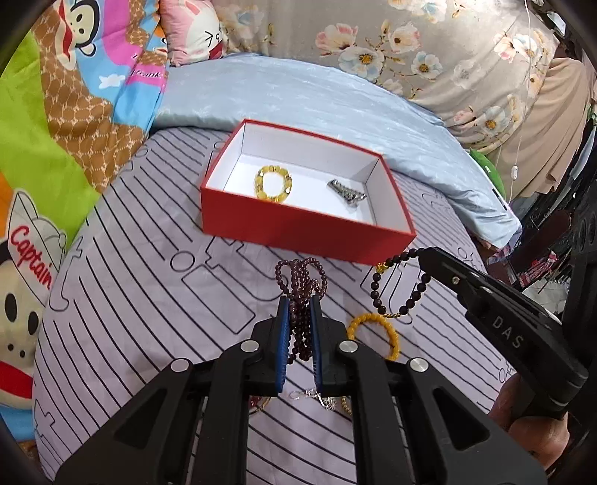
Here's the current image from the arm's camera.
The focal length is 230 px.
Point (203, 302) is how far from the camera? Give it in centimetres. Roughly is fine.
Maybe 19 centimetres.
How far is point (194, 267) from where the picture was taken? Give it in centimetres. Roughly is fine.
Maybe 21 centimetres.
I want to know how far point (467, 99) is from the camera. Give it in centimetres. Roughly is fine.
Roughly 80 centimetres.
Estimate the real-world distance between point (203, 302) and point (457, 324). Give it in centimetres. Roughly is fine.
My estimate is 32 centimetres.
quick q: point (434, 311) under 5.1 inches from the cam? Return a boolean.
False
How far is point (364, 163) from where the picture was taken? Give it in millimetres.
That's 357 millimetres.
